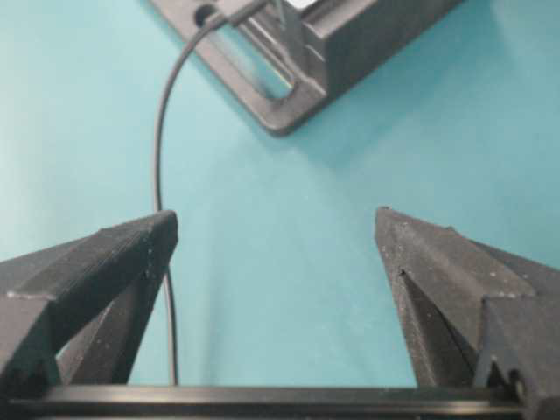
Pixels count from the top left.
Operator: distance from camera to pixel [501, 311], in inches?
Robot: I'd estimate 3.3 inches.
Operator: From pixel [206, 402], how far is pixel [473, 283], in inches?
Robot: approx 1.9 inches
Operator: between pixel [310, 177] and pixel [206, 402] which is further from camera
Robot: Pixel [310, 177] is the farther one.
